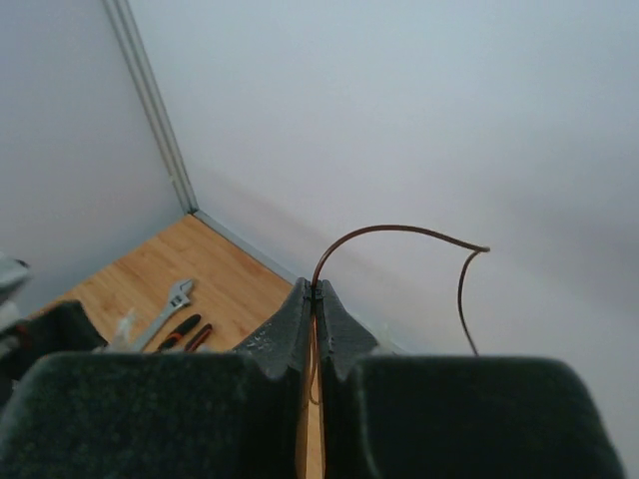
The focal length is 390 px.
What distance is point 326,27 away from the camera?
423 mm

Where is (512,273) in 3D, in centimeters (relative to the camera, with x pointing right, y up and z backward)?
(22.0, -4.2, -43.3)

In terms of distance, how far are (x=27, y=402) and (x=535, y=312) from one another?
0.497 m

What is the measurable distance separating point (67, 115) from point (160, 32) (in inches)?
9.38

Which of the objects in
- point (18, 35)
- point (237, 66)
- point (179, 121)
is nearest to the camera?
point (237, 66)

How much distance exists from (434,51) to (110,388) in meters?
0.392

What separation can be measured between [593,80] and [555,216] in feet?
0.409

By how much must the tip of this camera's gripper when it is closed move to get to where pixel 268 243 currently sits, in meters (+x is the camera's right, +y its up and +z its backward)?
(-0.097, 0.004, -0.680)

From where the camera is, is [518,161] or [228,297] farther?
[228,297]

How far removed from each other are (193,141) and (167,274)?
0.956 ft

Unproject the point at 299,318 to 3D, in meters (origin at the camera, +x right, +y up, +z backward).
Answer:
(-0.005, -0.021, -0.102)

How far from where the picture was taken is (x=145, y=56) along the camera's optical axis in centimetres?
75.6

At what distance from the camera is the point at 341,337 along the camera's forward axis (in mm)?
89

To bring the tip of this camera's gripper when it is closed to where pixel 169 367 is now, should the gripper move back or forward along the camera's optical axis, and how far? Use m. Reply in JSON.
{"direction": "back", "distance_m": 0.115}

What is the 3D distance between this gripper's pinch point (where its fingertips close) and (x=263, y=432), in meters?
0.109

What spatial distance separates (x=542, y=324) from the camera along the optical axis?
1.450 ft

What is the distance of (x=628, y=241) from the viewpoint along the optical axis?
331 mm

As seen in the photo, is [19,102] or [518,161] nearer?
[518,161]

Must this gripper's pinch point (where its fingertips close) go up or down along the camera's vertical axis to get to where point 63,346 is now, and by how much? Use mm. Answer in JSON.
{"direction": "down", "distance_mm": 85}

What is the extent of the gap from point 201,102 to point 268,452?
73.8 centimetres

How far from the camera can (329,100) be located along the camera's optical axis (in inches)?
18.87

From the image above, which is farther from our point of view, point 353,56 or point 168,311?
point 168,311

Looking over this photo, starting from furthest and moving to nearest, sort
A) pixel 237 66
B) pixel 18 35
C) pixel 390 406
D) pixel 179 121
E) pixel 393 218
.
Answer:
pixel 179 121, pixel 18 35, pixel 237 66, pixel 393 218, pixel 390 406

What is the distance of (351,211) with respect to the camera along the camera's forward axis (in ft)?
1.866

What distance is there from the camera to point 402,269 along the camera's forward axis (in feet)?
1.844

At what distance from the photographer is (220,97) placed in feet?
2.127

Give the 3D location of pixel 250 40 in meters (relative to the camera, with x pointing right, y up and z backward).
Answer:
(-0.089, 0.264, -0.519)
